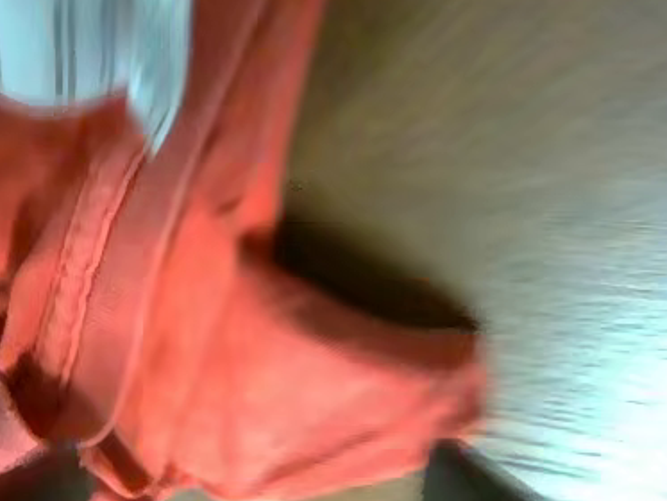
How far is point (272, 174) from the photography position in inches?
5.06

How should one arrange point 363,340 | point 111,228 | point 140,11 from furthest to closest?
1. point 363,340
2. point 111,228
3. point 140,11

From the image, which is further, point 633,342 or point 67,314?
point 633,342

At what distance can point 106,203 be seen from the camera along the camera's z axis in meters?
0.11

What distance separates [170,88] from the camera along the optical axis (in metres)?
0.10

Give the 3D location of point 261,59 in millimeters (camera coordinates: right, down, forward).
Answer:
(-14, -38, 114)

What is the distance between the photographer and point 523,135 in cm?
13.7

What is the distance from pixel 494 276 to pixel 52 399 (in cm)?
11.5

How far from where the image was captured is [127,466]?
160mm

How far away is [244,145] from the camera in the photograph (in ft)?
0.39

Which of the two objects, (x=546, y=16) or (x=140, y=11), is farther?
(x=546, y=16)

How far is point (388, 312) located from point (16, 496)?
112mm

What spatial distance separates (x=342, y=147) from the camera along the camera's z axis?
0.483 feet

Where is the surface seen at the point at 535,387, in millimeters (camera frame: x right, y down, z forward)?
(53, 36, 162)

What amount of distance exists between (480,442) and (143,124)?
12.9 cm

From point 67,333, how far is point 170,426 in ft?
0.14

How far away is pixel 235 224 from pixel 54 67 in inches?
1.87

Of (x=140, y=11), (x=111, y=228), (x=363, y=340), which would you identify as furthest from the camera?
(x=363, y=340)

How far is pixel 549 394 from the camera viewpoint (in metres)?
0.16

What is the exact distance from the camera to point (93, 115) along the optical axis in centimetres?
11.4

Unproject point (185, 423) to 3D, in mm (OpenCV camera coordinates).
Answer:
(-39, 46, 150)

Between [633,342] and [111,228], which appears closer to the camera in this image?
[111,228]

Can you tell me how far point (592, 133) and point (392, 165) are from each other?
0.04 metres
